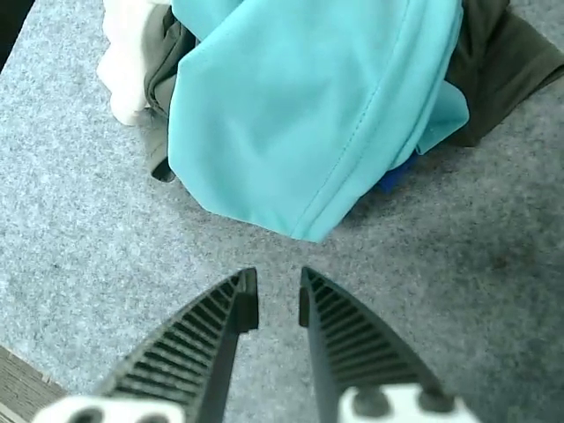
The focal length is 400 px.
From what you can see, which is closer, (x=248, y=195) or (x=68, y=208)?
(x=248, y=195)

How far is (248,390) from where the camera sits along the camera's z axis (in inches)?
10.32

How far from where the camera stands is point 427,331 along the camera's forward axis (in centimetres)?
23.7

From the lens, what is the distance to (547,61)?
242 millimetres

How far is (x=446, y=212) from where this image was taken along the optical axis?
0.249 meters

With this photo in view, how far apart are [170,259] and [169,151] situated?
5.00 inches

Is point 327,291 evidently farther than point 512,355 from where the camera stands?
No

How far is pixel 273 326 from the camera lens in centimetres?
26.5

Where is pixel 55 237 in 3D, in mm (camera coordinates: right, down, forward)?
(-186, 21, 330)

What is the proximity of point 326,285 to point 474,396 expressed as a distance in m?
0.162

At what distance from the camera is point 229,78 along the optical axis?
5.60 inches

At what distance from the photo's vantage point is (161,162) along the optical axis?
0.264m

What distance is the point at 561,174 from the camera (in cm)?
23.5

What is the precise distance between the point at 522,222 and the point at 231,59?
19.6 cm

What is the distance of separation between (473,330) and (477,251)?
4.6 centimetres

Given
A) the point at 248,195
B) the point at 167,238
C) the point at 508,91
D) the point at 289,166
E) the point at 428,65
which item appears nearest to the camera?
the point at 428,65

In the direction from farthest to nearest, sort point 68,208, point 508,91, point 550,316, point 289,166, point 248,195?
point 68,208 > point 508,91 > point 550,316 > point 248,195 > point 289,166

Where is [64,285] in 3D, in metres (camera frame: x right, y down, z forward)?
(-0.172, 0.059, 0.318)

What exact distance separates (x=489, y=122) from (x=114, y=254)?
282 millimetres

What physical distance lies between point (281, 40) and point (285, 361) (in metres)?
0.197

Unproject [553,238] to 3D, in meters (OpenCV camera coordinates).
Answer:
(0.158, 0.015, 0.230)

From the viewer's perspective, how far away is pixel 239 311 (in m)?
0.118

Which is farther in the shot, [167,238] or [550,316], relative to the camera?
[167,238]
